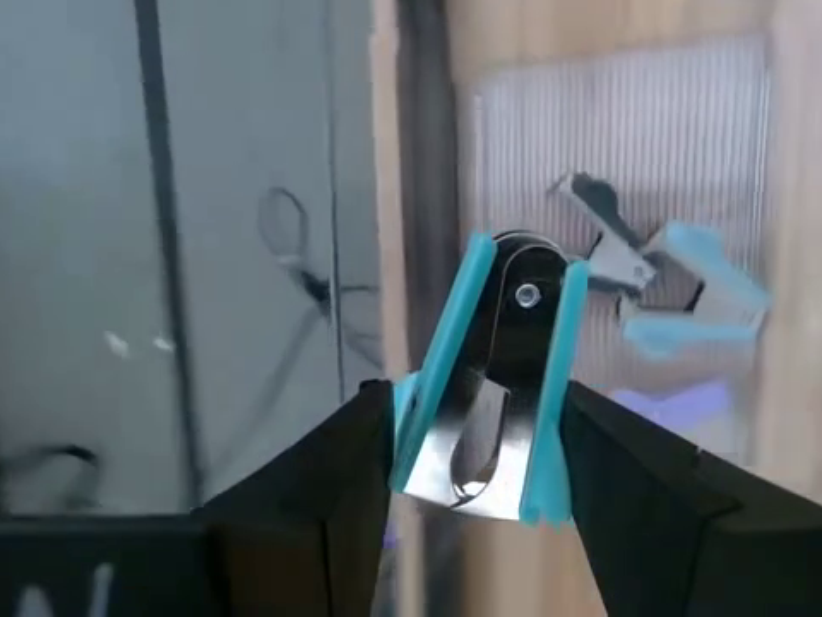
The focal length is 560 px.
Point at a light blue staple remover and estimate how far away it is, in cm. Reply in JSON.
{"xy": [478, 461], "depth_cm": 10.4}
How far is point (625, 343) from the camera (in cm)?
24.1
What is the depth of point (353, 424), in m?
0.08
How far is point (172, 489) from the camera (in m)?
1.56
